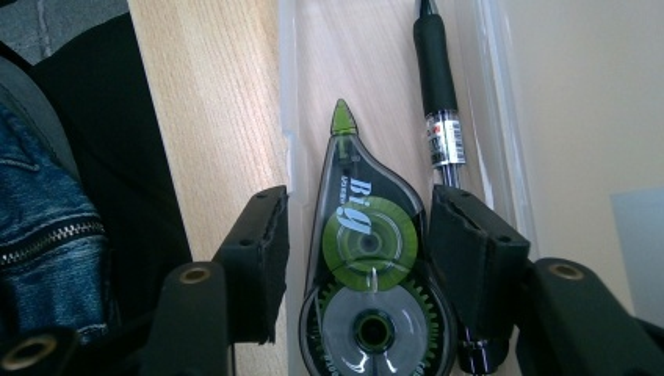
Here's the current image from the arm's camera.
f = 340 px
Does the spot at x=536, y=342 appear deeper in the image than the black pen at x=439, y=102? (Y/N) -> N.
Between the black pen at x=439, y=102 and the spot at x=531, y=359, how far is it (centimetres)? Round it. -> Close to 8 centimetres.
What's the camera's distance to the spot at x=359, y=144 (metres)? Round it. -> The depth is 0.10 metres.
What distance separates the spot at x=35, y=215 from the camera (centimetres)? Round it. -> 19 centimetres.
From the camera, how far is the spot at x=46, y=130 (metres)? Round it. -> About 0.22 metres from the camera.
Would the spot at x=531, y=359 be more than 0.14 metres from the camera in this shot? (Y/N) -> N.
